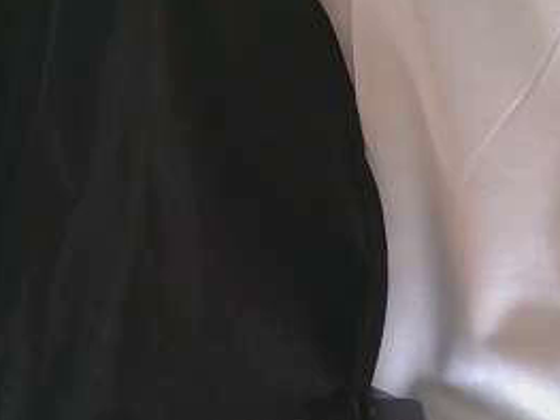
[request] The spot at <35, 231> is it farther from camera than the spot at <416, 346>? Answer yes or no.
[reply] Yes
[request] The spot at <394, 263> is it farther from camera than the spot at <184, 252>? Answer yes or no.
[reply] No
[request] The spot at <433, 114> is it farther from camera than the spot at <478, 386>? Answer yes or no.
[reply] Yes
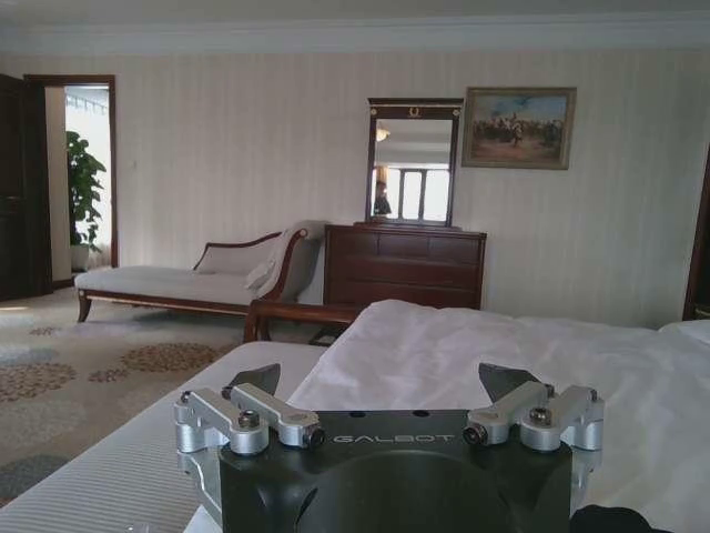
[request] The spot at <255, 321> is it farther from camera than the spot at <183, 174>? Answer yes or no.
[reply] No
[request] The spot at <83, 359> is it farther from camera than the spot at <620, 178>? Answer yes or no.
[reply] No
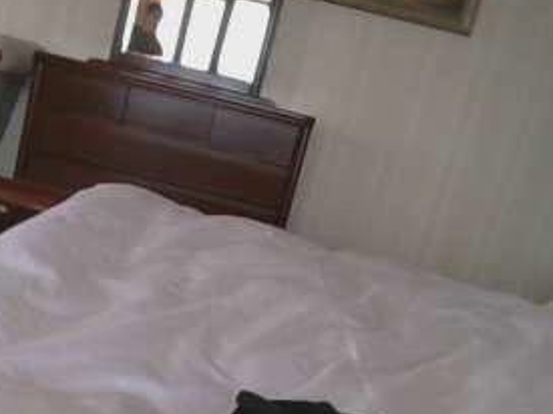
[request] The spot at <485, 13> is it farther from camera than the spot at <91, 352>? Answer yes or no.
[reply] Yes
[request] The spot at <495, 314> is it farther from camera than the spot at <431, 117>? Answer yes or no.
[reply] No
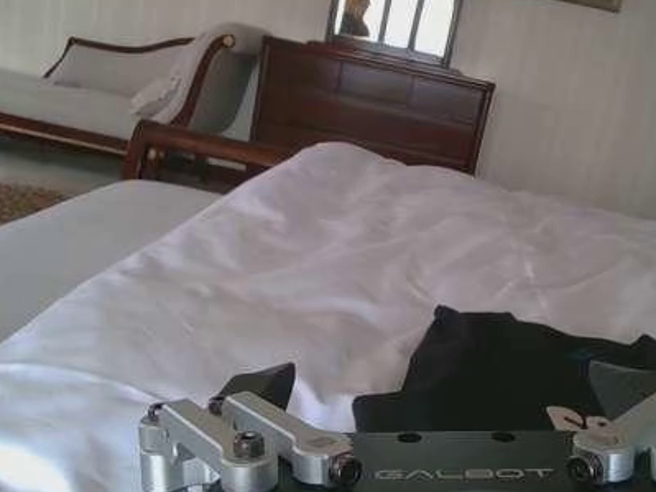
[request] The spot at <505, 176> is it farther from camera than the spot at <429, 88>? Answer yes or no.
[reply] Yes
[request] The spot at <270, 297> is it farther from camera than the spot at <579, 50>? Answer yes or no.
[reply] No
